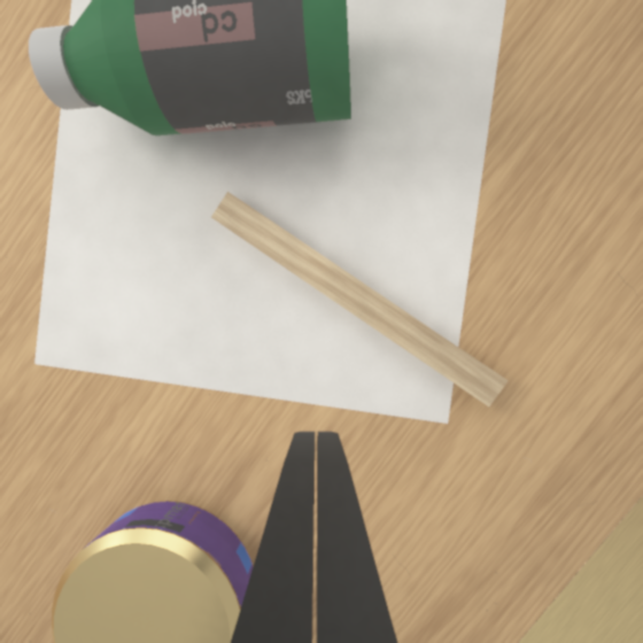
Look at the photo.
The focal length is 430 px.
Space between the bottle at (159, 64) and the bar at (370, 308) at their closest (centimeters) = 2.6 cm
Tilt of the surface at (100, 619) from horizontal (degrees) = 0°
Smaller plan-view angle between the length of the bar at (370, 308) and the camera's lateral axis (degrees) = 34°
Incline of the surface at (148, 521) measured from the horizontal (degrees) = 90°
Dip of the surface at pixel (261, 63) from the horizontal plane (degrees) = 39°
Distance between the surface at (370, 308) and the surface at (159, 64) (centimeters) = 12.5 cm
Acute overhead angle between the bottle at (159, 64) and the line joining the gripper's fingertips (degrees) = 3°
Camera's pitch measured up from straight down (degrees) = 5°
